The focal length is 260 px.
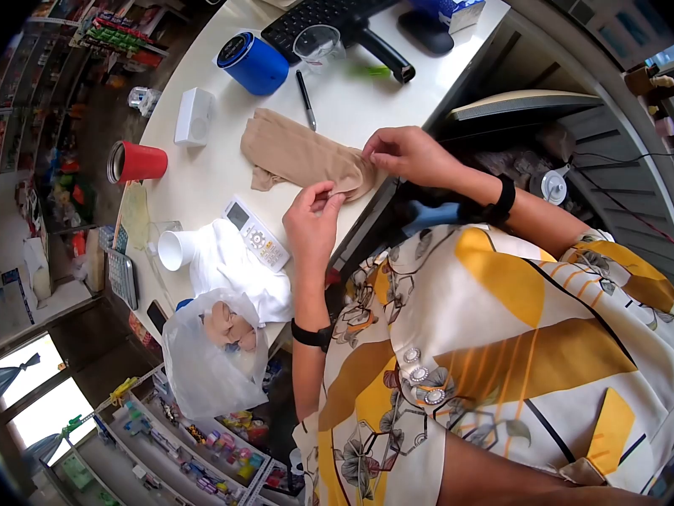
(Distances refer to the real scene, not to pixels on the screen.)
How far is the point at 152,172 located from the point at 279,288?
0.409 metres

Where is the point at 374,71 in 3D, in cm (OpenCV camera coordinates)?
(6.0, -30.5, 35.5)

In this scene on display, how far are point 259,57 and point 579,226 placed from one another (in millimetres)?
538

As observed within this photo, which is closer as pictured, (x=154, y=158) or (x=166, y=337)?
(x=166, y=337)

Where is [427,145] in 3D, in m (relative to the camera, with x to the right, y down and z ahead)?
(0.112, -0.136, 0.294)

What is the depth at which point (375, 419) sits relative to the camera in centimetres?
18.4

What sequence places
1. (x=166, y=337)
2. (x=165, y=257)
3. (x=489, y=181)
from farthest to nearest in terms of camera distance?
(x=165, y=257) → (x=166, y=337) → (x=489, y=181)

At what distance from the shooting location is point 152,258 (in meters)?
0.551

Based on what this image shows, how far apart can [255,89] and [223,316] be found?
423mm

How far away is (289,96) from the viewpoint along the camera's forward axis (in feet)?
1.306

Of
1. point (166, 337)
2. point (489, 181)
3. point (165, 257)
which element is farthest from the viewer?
point (165, 257)

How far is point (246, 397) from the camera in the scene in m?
0.452

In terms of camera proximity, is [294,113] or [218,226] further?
[218,226]

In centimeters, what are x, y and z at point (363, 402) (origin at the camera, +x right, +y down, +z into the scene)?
(2.3, 13.5, 20.7)

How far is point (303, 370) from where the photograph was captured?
1.158 feet

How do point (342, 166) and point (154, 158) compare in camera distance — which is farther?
point (154, 158)

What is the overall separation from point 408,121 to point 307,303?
324mm

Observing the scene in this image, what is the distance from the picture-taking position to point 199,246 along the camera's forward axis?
461mm

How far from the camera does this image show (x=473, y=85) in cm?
70.8

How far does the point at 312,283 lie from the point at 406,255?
13.0 centimetres

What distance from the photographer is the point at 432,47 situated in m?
0.318

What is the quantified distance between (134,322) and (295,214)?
2.377m

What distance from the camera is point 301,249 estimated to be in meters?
0.347
